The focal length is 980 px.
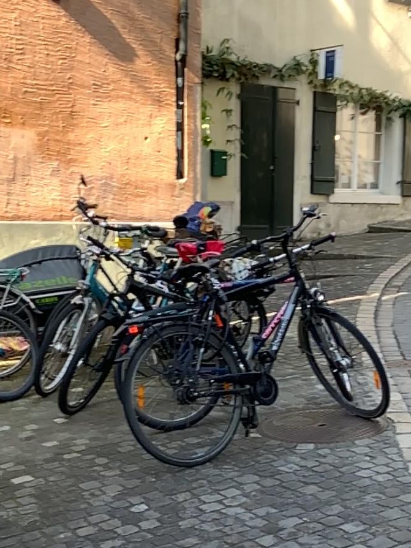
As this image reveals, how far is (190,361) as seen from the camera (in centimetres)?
485

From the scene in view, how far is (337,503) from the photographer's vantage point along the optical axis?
13.3 ft

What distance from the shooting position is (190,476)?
179 inches

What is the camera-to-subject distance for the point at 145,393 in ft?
15.7

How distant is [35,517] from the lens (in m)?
4.17
